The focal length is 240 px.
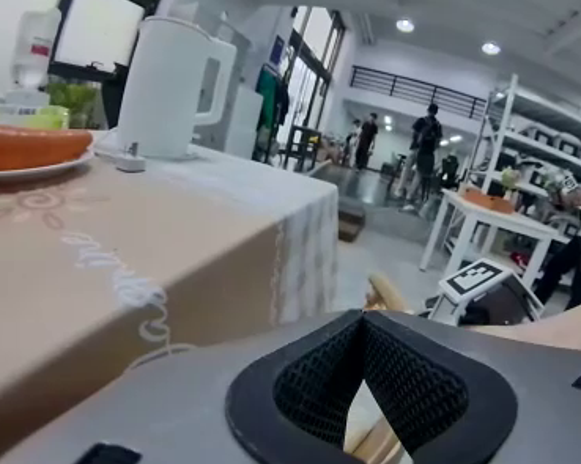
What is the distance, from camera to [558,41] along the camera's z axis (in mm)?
981

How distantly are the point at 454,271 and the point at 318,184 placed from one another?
114.0 cm

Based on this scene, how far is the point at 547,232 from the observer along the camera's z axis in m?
0.843

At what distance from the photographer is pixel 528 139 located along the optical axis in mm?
1354

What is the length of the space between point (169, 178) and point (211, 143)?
8.478 feet

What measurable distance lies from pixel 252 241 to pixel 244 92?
120.99 inches

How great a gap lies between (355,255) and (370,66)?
4.287m

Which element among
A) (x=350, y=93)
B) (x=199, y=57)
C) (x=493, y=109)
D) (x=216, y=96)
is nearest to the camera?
(x=199, y=57)

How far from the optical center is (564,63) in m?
1.145

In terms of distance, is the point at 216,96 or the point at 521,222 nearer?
the point at 216,96

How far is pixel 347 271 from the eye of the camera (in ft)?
5.833

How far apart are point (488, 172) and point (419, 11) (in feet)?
6.827

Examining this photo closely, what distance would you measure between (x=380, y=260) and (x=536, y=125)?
2.126 m

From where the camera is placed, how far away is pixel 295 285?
1.132 feet

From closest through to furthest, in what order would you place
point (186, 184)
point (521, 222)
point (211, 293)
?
point (211, 293), point (186, 184), point (521, 222)

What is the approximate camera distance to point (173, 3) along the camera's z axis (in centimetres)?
176.6

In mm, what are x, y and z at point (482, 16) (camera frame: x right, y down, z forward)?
(2019, -2450, 1444)

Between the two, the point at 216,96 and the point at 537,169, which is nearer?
the point at 216,96

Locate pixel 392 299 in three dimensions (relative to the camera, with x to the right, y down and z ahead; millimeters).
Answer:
(150, 108, 339)

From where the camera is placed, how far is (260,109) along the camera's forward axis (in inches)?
126.07

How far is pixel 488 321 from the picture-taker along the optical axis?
0.620 feet

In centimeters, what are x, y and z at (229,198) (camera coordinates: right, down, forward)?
(-7.3, -3.8, 28.7)

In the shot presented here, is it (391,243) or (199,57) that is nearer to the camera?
(199,57)
